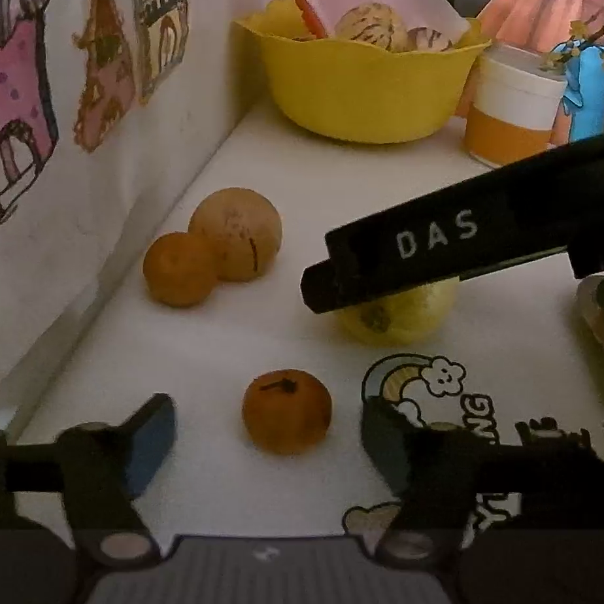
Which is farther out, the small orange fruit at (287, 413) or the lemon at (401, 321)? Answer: The lemon
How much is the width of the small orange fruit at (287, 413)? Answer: 1.2 in
